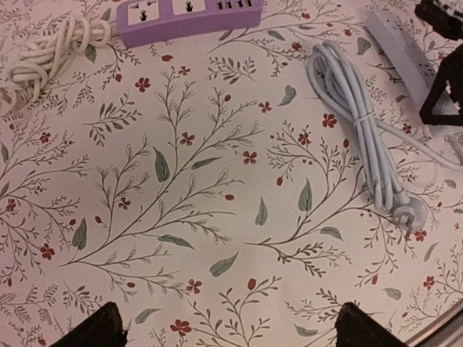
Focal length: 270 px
If the gripper is at the image centre, which way, right or left, must it move in the image to reach the plug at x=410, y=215? Right.
With the camera turning leftward, would whatever is at the centre of the current view leave the shot later or earlier than the plug? Later.
If pixels are streamed from the bottom row upward, does the white power strip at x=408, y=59 arrive after the plug? Yes.
Suppose I mirror this picture across its horizontal axis. Would the white power strip then appear on the right or left? Right.
